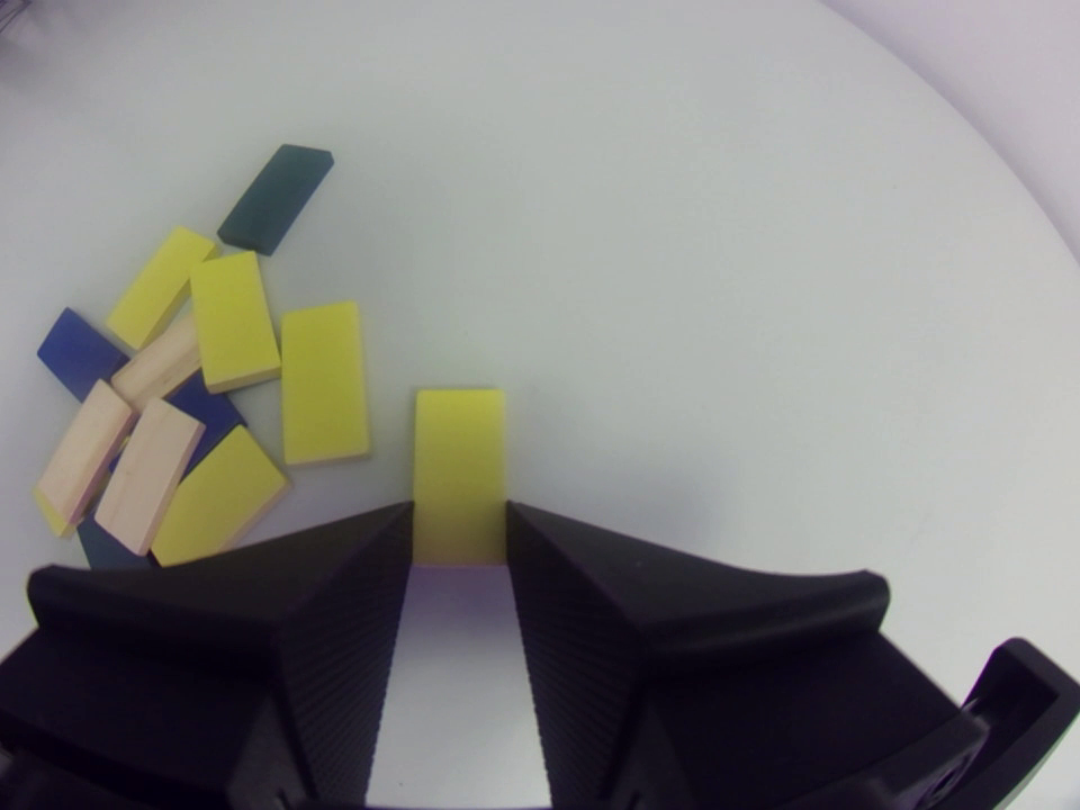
true width of the yellow brick at <458, 491>: 0.8 inches
est. length of the yellow brick at <458, 491>: 1.6 inches
